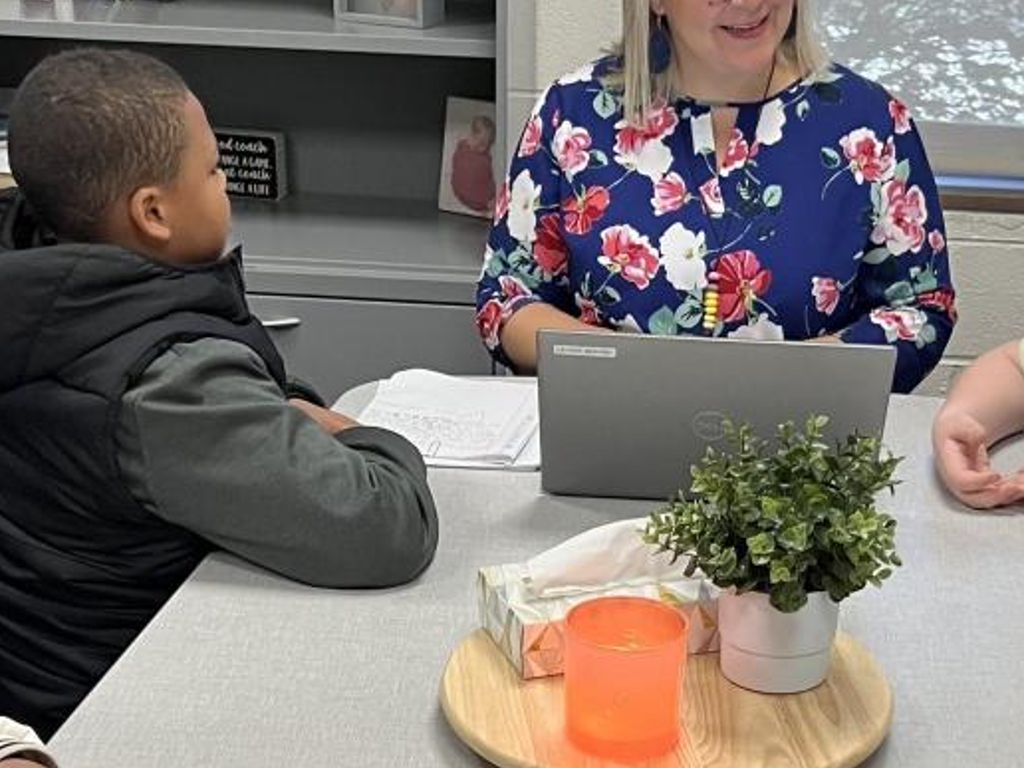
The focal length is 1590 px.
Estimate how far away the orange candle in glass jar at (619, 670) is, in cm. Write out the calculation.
Endpoints: (626, 596), (626, 765)
Actual span ≈ 12.6 cm
Span in the image = 765 − 596 = 169 px
Depth = focal length × actual span ÷ span in the image = 1590 × 12.6 ÷ 169 = 118.5 cm
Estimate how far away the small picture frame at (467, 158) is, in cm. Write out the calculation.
Endpoints: (475, 99), (466, 217)
Actual span ≈ 22.5 cm
Span in the image = √((475 − 466)² + (217 − 99)²) = 118 px
Depth = focal length × actual span ÷ span in the image = 1590 × 22.5 ÷ 118 = 303.2 cm
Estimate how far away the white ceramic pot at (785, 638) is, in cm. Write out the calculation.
Endpoints: (716, 635), (837, 635)
Actual span ≈ 9.8 cm
Span in the image = 837 − 716 = 121 px
Depth = focal length × actual span ÷ span in the image = 1590 × 9.8 ÷ 121 = 128.8 cm
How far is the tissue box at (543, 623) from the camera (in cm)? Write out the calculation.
Endpoints: (479, 616), (715, 635)
Actual span ≈ 20.0 cm
Span in the image = √((715 − 479)² + (635 − 616)²) = 237 px
Depth = focal length × actual span ÷ span in the image = 1590 × 20.0 ÷ 237 = 134.2 cm
